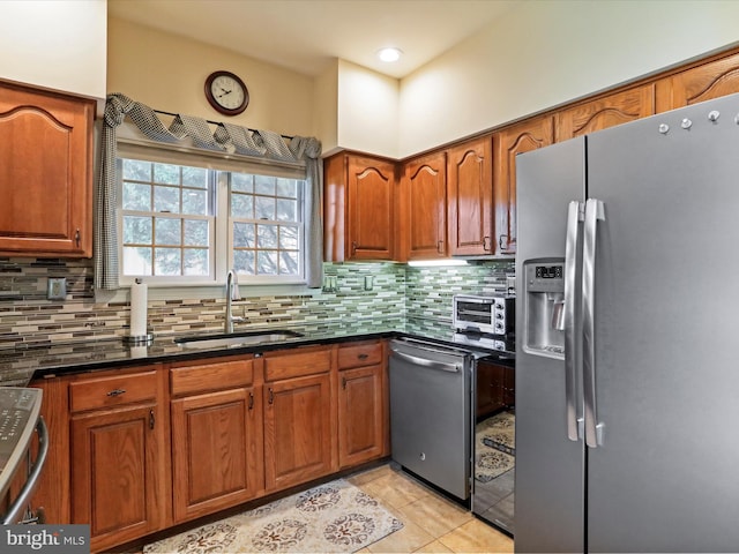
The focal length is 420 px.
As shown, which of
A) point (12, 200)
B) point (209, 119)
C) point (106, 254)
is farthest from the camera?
point (209, 119)

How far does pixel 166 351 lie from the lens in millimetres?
2039

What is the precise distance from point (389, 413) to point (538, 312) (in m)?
1.45

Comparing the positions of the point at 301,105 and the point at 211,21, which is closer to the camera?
the point at 211,21

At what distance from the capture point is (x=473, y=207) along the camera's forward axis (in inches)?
102

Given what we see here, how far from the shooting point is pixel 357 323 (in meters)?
3.19

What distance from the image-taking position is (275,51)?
274 centimetres

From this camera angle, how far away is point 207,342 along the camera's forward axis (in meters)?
2.63

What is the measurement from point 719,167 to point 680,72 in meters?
0.90

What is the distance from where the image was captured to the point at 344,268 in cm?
327

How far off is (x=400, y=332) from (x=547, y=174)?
4.69 ft

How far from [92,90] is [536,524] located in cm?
271

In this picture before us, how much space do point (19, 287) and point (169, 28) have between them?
168cm

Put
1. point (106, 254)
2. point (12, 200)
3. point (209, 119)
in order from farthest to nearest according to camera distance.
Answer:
point (209, 119) → point (106, 254) → point (12, 200)

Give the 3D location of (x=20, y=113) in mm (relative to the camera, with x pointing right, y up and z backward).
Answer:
(-1567, 733, -1887)

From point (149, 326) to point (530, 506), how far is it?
2.19m

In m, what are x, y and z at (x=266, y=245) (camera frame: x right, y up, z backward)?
(-0.74, 0.23, -3.00)

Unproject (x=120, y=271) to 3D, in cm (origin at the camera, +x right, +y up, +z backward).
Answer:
(-144, 3, -243)

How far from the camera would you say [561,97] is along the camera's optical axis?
6.91 feet

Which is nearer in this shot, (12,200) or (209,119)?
(12,200)

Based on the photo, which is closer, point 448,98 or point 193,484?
point 193,484

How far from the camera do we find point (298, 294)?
3.06 m

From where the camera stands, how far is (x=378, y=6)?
2281 mm
